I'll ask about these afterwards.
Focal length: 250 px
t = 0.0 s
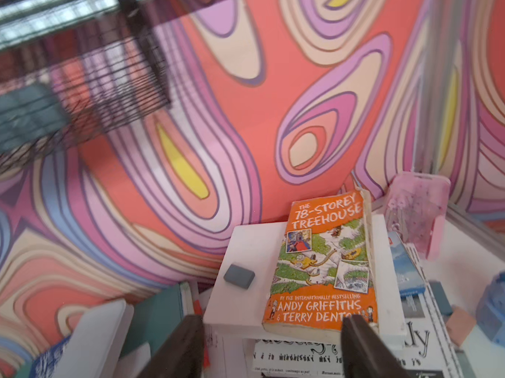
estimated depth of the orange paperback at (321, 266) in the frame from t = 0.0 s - 318 mm
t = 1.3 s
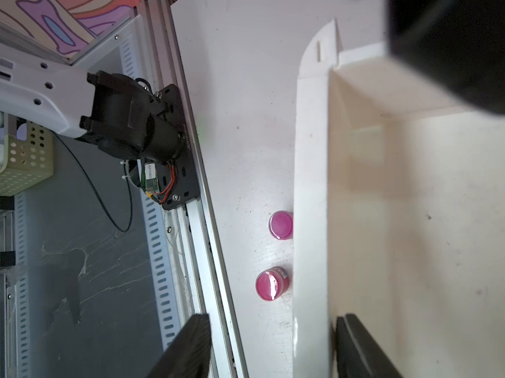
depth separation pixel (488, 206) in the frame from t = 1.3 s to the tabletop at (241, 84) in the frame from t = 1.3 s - 281 mm
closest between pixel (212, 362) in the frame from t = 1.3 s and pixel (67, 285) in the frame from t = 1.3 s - pixel (212, 362) in the frame from t = 1.3 s
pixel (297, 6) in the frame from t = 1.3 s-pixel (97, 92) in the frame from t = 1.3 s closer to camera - pixel (97, 92) in the frame from t = 1.3 s
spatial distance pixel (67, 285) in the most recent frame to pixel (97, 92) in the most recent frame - 391 mm
